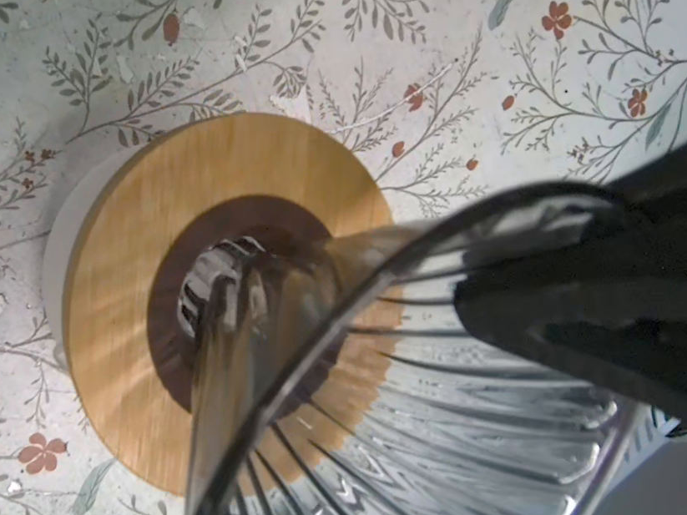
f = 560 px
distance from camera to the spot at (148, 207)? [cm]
Roughly 13 centimetres from the viewpoint.
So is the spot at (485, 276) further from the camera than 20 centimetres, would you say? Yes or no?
no
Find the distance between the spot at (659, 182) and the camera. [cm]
Maybe 12 centimetres.
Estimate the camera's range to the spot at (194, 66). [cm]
I'd estimate 23 centimetres.
